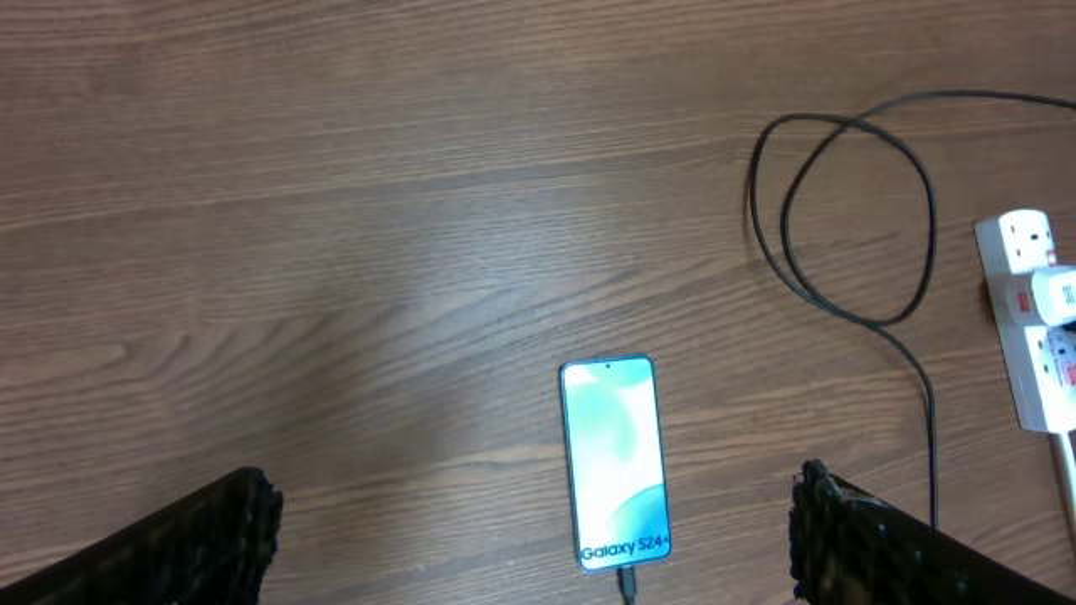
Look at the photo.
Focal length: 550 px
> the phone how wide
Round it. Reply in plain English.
8 cm wide.
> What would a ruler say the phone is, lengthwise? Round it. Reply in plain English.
I'd put the phone at 16 cm.
